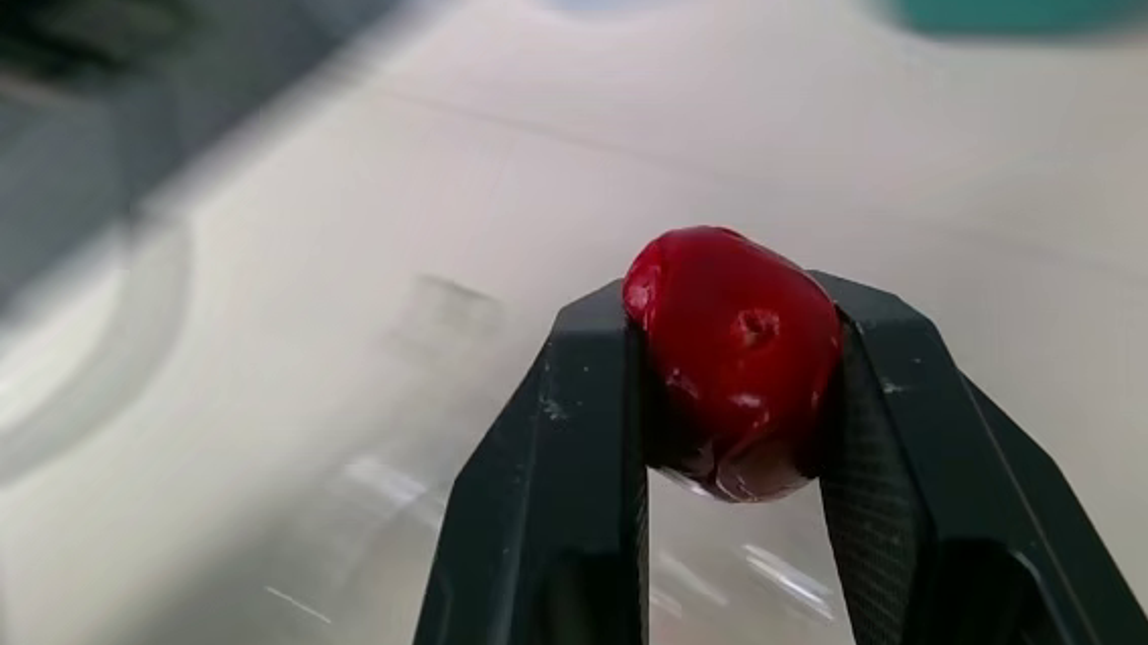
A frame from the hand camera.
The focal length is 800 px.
The real width of the single red cherry at pixel (735, 357) is roughly 18mm.
The estimated depth of the single red cherry at pixel (735, 357) from the camera is 73mm.
The maximum extent of the single red cherry at pixel (735, 357) is roughly 28mm.
